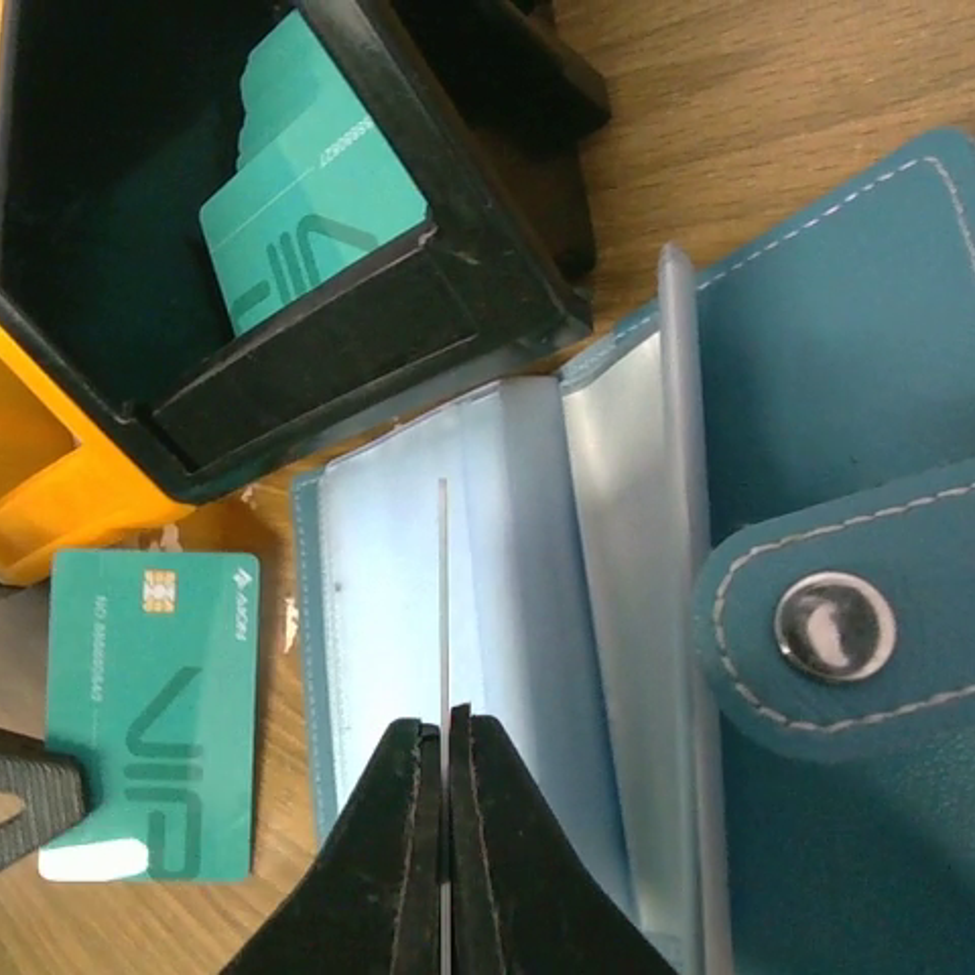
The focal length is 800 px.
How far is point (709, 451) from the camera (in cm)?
11.3
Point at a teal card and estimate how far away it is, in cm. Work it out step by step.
Location: (151, 681)
Opposite edges: (144, 879), (155, 554)
Apparent span = sqrt((155 - 144)**2 + (879 - 554)**2) = 325 px
True span ~ 8.4 cm
Depth = focal length * true span / apparent span = 800 * 8.4 / 325 = 20.7 cm
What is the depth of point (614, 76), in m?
0.16
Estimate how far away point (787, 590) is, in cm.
7.2
